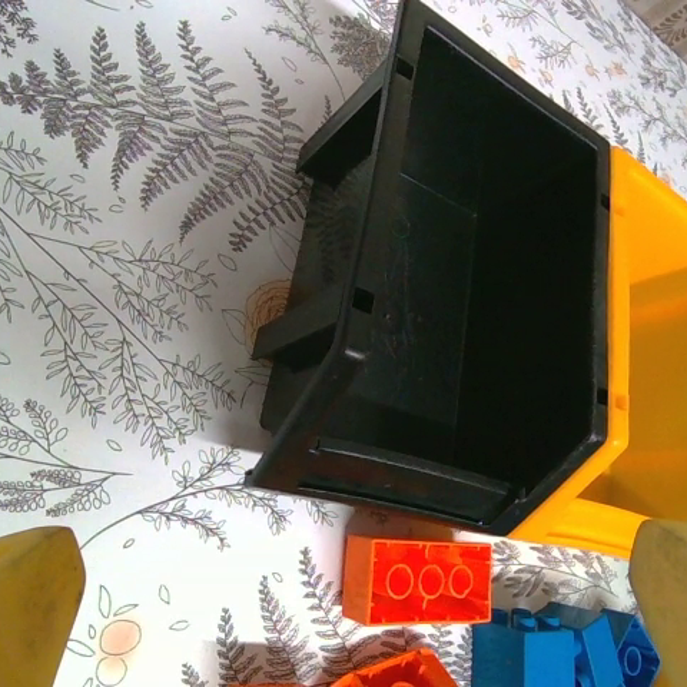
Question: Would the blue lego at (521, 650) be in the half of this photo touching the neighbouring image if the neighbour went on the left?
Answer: no

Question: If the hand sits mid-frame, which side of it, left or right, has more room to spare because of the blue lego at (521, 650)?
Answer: left

